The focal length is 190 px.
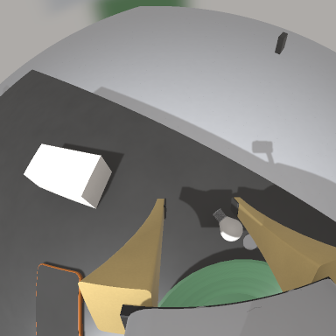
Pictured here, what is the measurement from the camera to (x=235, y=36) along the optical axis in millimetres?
2070

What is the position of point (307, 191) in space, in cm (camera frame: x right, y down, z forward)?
(80.5, 14.0, 86.8)

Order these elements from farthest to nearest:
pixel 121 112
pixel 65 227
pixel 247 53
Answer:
pixel 247 53
pixel 121 112
pixel 65 227

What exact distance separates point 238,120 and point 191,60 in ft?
3.08

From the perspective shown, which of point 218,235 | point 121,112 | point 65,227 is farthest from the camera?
point 121,112

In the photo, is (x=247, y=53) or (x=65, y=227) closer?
(x=65, y=227)

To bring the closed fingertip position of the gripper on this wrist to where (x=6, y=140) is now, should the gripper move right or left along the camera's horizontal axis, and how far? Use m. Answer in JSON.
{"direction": "left", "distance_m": 0.425}

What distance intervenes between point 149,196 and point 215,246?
3.94 inches

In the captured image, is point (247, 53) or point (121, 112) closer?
point (121, 112)

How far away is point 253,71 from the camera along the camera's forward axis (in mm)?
1524

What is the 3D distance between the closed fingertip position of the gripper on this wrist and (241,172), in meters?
0.10

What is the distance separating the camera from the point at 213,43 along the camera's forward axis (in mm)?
1920

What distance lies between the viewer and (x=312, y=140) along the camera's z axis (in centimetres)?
104.9

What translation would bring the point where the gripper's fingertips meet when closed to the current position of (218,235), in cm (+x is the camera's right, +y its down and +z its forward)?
(2.7, 4.3, 2.4)

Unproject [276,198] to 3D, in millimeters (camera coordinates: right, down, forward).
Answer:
(141, 39, 212)

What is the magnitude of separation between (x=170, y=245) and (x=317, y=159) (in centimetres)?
125.7

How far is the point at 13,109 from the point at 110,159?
0.43m

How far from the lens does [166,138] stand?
27.9cm

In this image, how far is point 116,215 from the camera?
223mm

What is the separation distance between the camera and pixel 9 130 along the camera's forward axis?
0.35 m

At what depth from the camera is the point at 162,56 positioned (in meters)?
1.78

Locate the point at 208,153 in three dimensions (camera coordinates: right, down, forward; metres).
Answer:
(0.057, -0.020, 0.258)

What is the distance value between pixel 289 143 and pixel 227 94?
0.60 m

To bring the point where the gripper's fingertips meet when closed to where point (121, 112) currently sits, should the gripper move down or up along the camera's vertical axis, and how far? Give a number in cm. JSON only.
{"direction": "up", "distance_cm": 13.5}

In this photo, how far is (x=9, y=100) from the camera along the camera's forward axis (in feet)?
1.48

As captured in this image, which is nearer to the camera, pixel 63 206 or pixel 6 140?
pixel 63 206

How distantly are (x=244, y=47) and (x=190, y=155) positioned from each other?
2335mm
